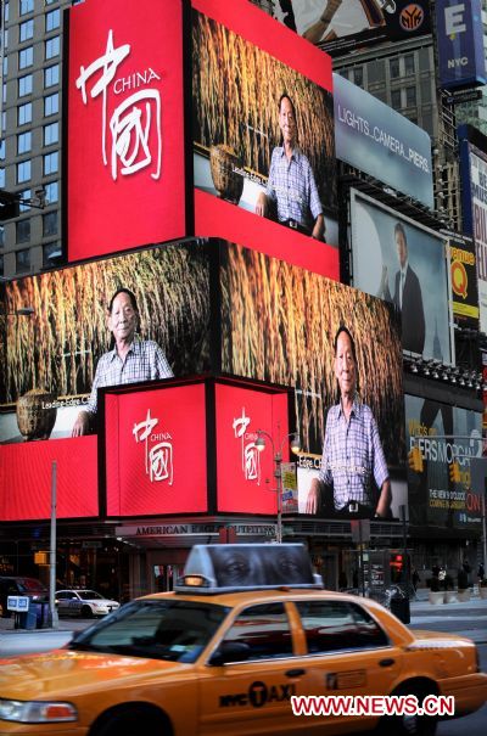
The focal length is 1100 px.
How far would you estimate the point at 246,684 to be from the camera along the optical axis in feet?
29.0

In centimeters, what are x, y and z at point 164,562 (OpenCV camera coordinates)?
(-413, 1025, 5759)

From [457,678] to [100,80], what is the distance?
59.4m

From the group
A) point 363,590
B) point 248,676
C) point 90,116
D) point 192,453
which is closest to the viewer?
point 248,676

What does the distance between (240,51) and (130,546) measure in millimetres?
29644

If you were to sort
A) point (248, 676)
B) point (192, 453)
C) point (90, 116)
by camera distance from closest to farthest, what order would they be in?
point (248, 676) → point (192, 453) → point (90, 116)

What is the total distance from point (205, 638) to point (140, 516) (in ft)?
161

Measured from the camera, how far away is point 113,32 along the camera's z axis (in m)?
64.9

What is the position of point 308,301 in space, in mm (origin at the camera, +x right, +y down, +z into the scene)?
(3751, -3856, 63062)

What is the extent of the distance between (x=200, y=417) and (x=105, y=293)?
10029mm

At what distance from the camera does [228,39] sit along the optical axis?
211ft

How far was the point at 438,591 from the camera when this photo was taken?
55.8 metres

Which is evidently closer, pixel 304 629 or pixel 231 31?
pixel 304 629

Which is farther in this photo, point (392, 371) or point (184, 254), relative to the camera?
point (392, 371)

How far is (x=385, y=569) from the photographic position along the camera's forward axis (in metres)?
41.3

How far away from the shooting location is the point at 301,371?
62.2 meters

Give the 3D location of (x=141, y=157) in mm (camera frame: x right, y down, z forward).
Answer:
(-5765, -11943, 62094)

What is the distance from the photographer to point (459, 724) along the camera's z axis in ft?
39.5

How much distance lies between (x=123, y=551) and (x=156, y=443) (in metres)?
6.92

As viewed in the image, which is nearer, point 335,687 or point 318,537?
point 335,687

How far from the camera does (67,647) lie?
380 inches

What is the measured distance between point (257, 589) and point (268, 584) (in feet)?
1.13

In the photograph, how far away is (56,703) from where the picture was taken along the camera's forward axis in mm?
7945
